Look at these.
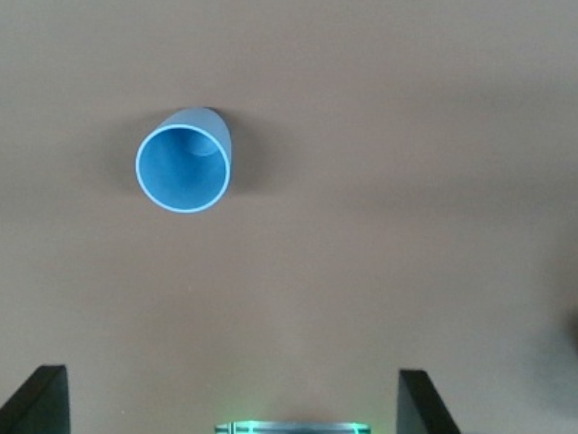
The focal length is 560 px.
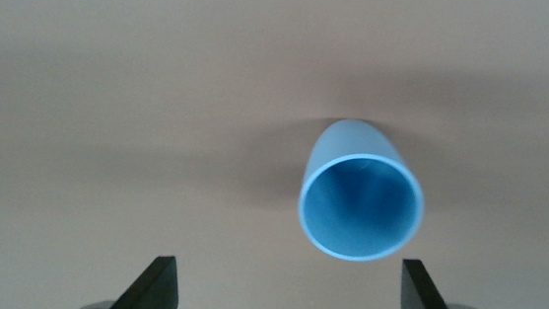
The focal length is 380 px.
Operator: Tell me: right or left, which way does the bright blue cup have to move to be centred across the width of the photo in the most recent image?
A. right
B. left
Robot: B
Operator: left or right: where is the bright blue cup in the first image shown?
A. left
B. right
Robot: A
